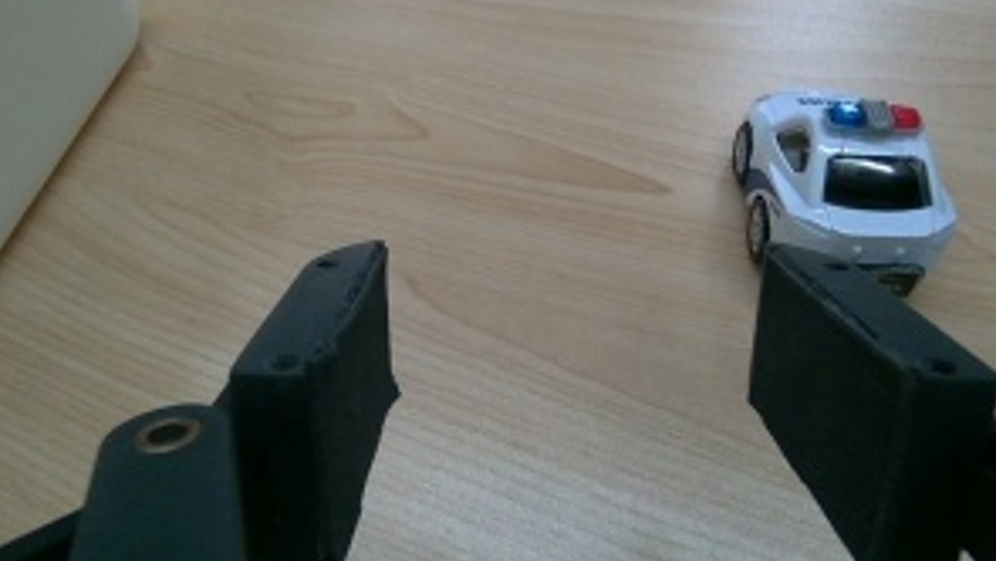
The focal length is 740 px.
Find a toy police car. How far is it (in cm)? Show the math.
Location: (845, 180)
Opposite edges: (732, 165), (954, 210)
Size in pixels = √((954 − 732)² + (210 − 165)²) = 227 px
Real size ≈ 5.4 cm
Distance from the camera = focal length × real size / size in pixels = 740 × 5.4 / 227 = 17.6 cm
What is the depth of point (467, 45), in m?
0.240
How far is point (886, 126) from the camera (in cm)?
16.1
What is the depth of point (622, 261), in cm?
18.8
